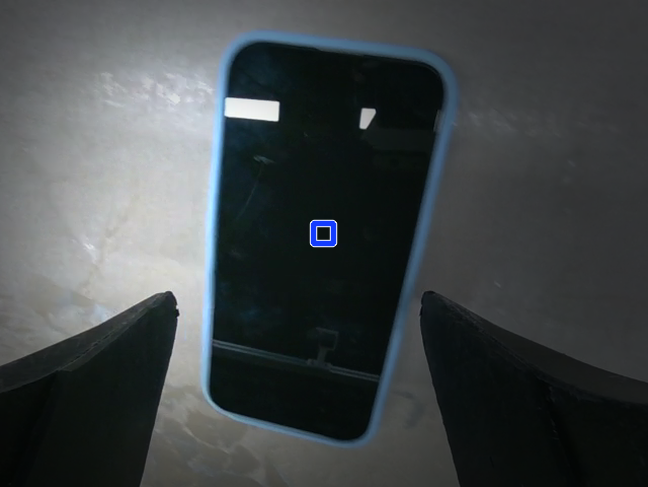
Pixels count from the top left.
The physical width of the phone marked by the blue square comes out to 8.0 cm.
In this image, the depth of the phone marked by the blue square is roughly 15.6 cm.
